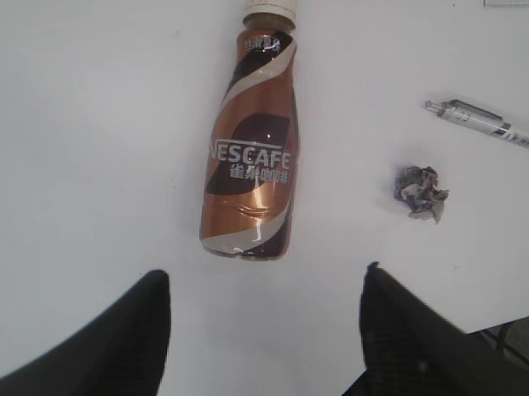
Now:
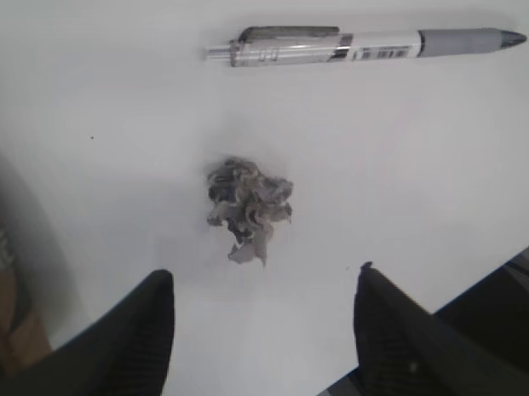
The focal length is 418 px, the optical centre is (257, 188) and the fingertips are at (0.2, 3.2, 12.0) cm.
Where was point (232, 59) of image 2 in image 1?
[442, 112]
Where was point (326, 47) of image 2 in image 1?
[494, 125]
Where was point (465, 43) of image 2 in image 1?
out of view
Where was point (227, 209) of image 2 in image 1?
[415, 189]
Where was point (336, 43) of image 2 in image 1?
[500, 125]
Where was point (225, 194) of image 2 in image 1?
[416, 181]
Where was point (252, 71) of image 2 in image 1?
[447, 123]
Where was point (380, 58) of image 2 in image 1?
[521, 143]
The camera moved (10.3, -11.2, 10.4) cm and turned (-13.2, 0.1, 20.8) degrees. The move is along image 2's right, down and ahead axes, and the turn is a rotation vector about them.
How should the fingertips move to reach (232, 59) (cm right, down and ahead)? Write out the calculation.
Same point in image 1: (442, 112)
Lens distortion: small
Without the rotation = (442, 112) rotated by (13.2, -0.1, -20.8) degrees = (397, -60)
Shift in x = 397 - 232 = 165 px
Pixels from centre = 397 - 257 = 140 px
Depth = (focal length · move right - pixels from centre · move ahead) / shift = (418 · 10.3 - 140 · 10.4) / 165 = (4305.4 - 1456) / 165 = 2849.4 / 165 = 17.3 cm
Right of the camera = (x - centre x) · depth / focal length = (232 - 257) · 17.3 / 418 = -1.0 cm
Down from the camera = (y - centre y) · depth / focal length = (59 - 188) · 17.3 / 418 = -5.3 cm
Offset = (right, down, depth) - fingertips = (-1.0, -5.3, 17.3) - (0.2, 3.2, 12.0) = (-1.2, -8.5, 5.3) cm
Would closing now pinch that exact spot? no
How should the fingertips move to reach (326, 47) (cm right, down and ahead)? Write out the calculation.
Same point in image 1: (494, 125)
Lens distortion: small
Without the rotation = (494, 125) rotated by (13.2, -0.1, -20.8) degrees = (455, -67)
Shift in x = 455 - 326 = 129 px
Pixels from centre = 455 - 257 = 198 px
Depth = (focal length · move right - pixels from centre · move ahead) / shift = (418 · 10.3 - 198 · 10.4) / 129 = (4305.4 - 2059.2) / 129 = 2246.2 / 129 = 17.4 cm
Right of the camera = (x - centre x) · depth / focal length = (326 - 257) · 17.4 / 418 = 2.9 cm
Down from the camera = (y - centre y) · depth / focal length = (47 - 188) · 17.4 / 418 = -5.9 cm
Offset = (right, down, depth) - fingertips = (2.9, -5.9, 17.4) - (0.2, 3.2, 12.0) = (2.7, -9.1, 5.4) cm
Would closing now pinch that exact spot? no
